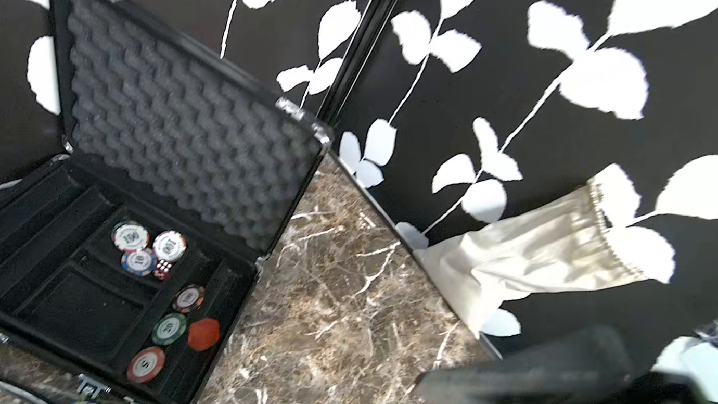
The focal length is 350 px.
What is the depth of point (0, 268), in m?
0.367
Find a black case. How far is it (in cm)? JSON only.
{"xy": [192, 154], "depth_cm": 42.2}
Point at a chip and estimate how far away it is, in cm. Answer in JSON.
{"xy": [148, 363], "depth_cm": 37.7}
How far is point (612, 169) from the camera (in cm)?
50.0
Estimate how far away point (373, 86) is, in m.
0.723
